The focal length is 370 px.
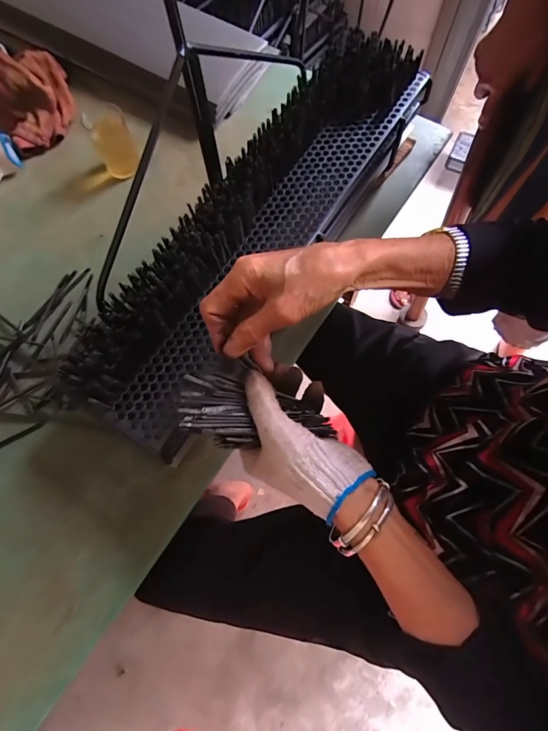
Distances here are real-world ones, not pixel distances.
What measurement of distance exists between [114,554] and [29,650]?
4.64 inches

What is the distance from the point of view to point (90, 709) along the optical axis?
0.833m

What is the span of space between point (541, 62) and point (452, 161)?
3.139 feet

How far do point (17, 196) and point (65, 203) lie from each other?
75mm

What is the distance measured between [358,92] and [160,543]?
1.920 ft

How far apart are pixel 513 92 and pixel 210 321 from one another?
0.521 m

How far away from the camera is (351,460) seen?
0.286 m

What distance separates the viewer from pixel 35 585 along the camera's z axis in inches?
15.66

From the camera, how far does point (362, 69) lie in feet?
1.493

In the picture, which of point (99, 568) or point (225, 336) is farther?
point (99, 568)

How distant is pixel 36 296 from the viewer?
1.700ft

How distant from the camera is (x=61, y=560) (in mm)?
404

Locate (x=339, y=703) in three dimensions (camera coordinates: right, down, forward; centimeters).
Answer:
(15.2, 78.2, 85.4)

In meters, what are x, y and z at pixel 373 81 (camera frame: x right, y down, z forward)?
(0.125, -0.356, 0.462)

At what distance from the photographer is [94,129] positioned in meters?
0.517

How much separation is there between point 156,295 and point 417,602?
34.0 centimetres

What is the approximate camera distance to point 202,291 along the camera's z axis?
405 mm

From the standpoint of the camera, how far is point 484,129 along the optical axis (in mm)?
559

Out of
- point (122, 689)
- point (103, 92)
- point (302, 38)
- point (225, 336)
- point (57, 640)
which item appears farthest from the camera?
point (302, 38)

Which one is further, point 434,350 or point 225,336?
point 434,350

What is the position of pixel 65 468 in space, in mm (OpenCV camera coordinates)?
(-247, 123, 438)

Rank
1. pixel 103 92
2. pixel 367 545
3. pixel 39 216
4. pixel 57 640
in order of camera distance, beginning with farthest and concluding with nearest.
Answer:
1. pixel 103 92
2. pixel 39 216
3. pixel 57 640
4. pixel 367 545

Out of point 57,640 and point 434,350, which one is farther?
point 434,350
